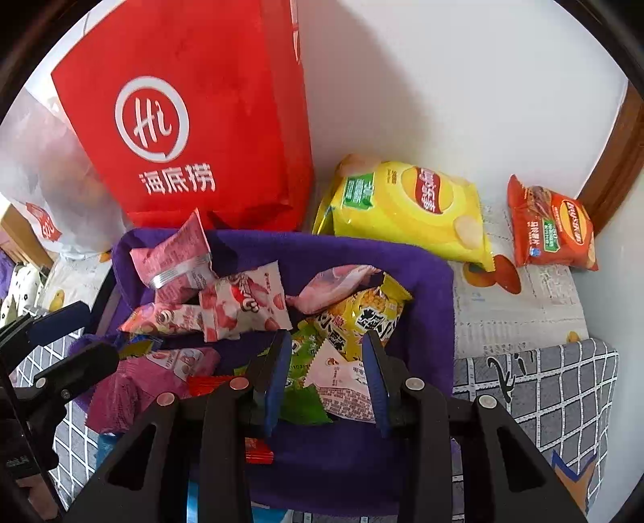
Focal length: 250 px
Operator: Which has more distance from the camera: point x=172, y=359 or point x=411, y=181? Tell me briefly.
Robot: It would be point x=411, y=181.
Operator: Point x=174, y=130 to point x=172, y=359, how far? Tell me briefly.
Robot: That's roughly 0.172 m.
Operator: Looking from the camera, how much further away is point x=174, y=130 than point x=373, y=360? Tell me briefly.
Robot: It's 0.044 m deeper.
Operator: What's the distance to point x=332, y=190 from the camera position? Tell me briefly.
Robot: Around 0.235 m.
